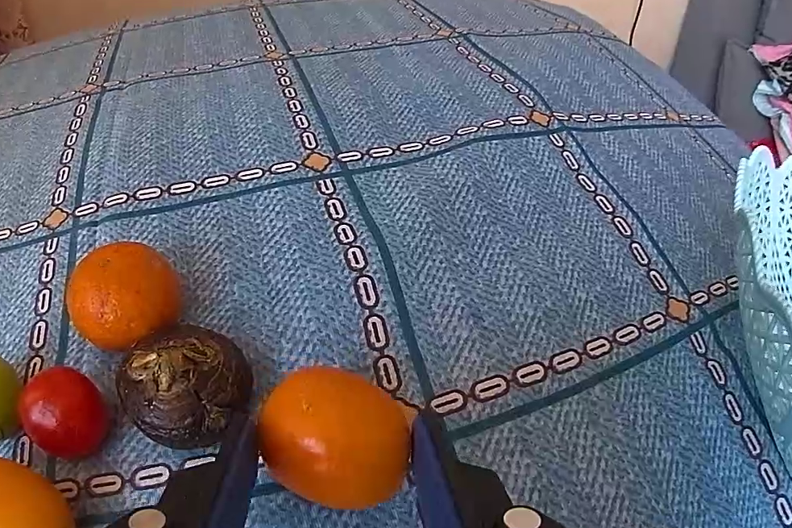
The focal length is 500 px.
**Give the depth of the dark round fruit @ (x=180, y=380) relative to the camera. Measure in inches. Roughly is fine. Tell me briefly.**
That's 5 inches.

**How far back from the lens is the red tomato @ (x=64, y=413)? Measure in inches. Roughly is fine. Tell me briefly.**
Maybe 5 inches.

